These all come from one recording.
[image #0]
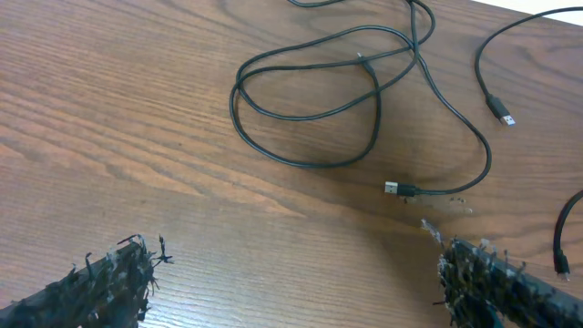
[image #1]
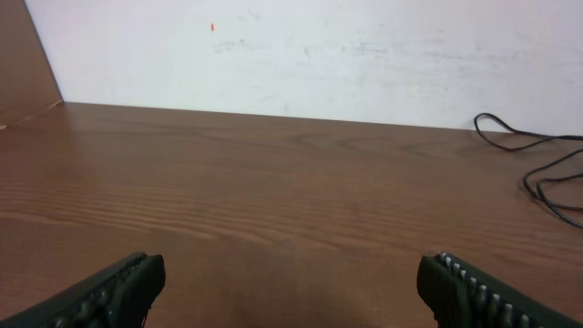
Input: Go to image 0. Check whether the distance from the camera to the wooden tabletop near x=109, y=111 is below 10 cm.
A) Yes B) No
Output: B
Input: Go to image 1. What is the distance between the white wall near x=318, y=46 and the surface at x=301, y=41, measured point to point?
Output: 3 cm.
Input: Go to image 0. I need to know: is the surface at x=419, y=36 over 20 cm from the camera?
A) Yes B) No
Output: A
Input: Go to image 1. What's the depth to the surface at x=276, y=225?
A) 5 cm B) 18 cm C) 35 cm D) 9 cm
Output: C
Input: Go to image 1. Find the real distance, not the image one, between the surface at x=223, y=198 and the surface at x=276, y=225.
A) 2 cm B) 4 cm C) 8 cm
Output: C
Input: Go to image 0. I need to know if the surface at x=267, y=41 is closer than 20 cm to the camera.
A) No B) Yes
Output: A
